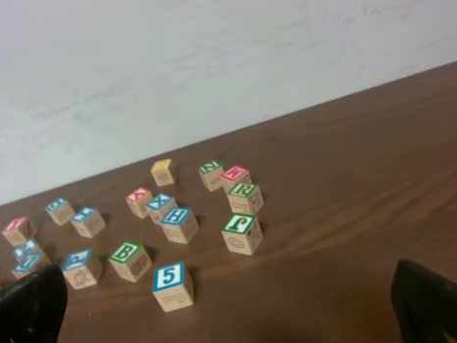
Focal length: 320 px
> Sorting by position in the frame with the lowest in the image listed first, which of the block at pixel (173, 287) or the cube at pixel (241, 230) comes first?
The block
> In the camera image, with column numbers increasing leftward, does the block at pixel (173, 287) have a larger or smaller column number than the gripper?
Larger
